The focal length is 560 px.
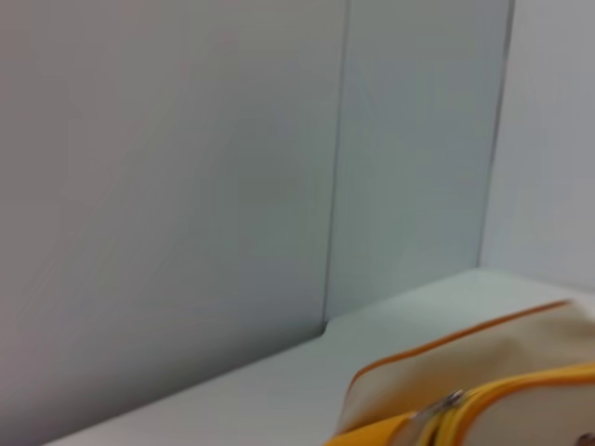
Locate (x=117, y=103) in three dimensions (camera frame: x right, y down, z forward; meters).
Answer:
(-0.117, -0.082, 0.385)

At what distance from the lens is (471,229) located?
0.889 metres

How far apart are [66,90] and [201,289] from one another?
19.1cm

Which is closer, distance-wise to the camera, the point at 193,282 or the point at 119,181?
the point at 119,181

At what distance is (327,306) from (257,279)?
0.426 ft

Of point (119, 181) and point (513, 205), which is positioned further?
point (513, 205)

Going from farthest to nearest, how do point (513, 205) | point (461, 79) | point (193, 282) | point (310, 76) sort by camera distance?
1. point (513, 205)
2. point (461, 79)
3. point (310, 76)
4. point (193, 282)

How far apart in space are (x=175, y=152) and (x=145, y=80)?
0.187 feet

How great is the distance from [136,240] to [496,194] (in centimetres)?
66.4

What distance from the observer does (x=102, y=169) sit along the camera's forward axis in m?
0.384

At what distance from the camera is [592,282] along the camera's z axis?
2.731ft

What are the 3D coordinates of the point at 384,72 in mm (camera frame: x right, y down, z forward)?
(103, -170, 630)

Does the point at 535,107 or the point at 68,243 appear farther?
the point at 535,107

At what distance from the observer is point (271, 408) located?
0.440m

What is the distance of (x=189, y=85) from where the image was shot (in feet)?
1.401

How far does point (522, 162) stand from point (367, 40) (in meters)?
0.405

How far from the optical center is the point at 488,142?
88.1 centimetres

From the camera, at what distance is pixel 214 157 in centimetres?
45.7

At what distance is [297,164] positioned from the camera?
0.540 m

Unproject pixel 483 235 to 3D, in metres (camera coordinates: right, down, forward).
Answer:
(0.313, 0.016, 0.926)

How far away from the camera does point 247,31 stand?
0.463m

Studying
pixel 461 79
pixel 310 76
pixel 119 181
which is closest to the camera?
pixel 119 181

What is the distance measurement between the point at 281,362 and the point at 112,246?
0.654ft
